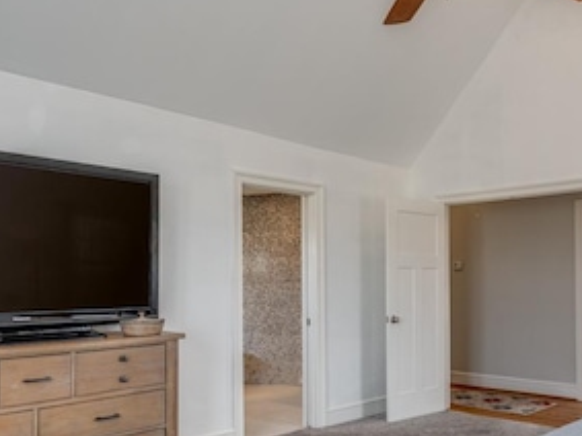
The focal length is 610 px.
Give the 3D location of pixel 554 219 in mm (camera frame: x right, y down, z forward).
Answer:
(2879, 1, 6322)

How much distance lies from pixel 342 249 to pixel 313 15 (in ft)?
6.45

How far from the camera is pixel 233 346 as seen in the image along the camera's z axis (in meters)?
4.51

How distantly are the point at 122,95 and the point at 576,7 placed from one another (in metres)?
3.31

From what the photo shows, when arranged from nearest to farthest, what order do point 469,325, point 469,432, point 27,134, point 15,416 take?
point 15,416 → point 27,134 → point 469,432 → point 469,325

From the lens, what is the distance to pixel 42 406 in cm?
315

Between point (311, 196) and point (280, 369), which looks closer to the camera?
point (311, 196)

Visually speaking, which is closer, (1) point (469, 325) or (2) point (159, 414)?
(2) point (159, 414)

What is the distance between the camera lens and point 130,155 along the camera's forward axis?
4207 millimetres

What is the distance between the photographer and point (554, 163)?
15.2ft

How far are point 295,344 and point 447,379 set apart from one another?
2170mm

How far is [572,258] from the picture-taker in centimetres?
612

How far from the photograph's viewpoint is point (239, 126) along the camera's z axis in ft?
15.5

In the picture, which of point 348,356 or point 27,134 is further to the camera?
point 348,356

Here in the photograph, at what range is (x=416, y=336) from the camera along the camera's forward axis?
5209mm

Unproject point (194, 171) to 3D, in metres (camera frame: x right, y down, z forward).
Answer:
(-0.63, -0.30, 4.48)

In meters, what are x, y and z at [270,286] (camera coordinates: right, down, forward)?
(-0.21, 0.84, 7.43)

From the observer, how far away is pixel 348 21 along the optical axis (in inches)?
168

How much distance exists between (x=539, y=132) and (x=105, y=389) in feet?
11.9

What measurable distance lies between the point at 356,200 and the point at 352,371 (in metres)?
1.51

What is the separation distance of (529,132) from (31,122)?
351cm

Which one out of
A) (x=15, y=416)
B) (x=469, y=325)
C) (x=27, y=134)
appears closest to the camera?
(x=15, y=416)

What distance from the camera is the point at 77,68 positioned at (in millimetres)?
3892
